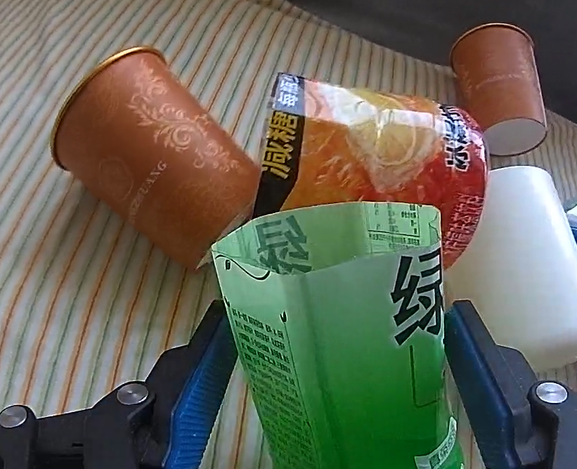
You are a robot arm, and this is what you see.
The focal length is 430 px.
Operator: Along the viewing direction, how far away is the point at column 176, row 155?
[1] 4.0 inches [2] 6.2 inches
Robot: 2
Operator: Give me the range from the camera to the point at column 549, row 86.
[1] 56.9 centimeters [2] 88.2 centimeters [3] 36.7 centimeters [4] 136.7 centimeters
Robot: 3
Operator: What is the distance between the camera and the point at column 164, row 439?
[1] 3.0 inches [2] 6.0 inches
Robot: 1
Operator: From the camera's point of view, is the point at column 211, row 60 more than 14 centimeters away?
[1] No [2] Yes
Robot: 2
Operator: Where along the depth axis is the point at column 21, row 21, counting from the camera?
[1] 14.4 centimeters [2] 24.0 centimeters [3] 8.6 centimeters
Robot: 2
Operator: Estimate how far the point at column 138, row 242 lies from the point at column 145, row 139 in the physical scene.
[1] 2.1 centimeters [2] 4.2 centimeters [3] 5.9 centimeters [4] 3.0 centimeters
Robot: 3
